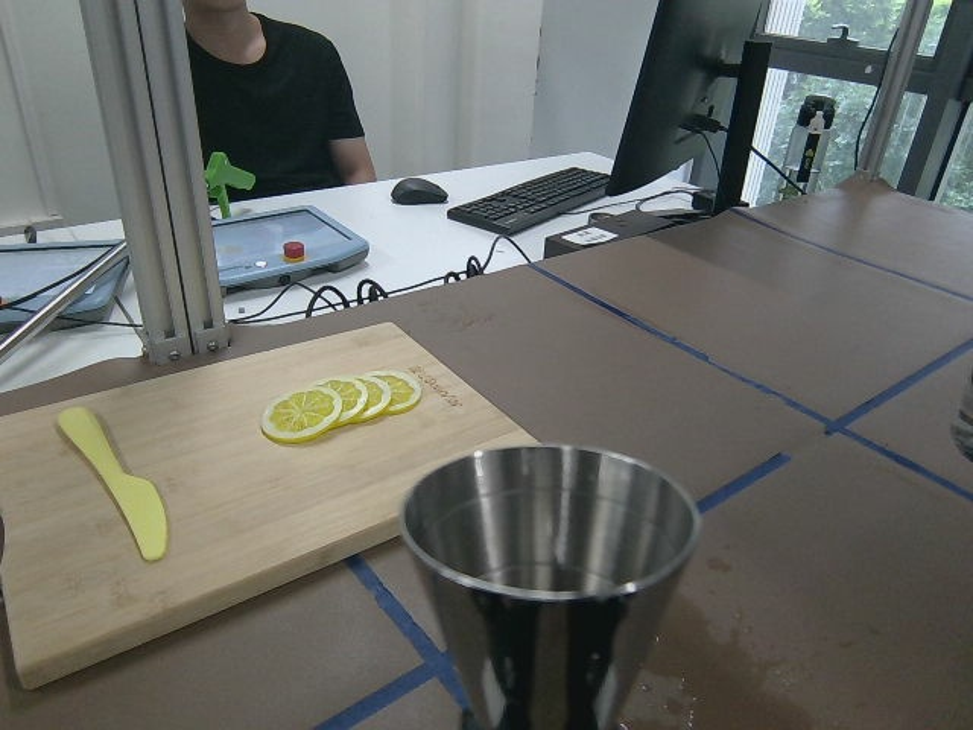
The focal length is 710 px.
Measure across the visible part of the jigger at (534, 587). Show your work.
True span ≈ 3.9 cm
Opposite edges: (424, 587), (674, 587)
Apparent span = 674 − 424 = 250 px
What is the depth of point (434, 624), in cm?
39.0
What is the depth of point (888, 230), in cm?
104.9
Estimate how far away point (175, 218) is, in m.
0.551
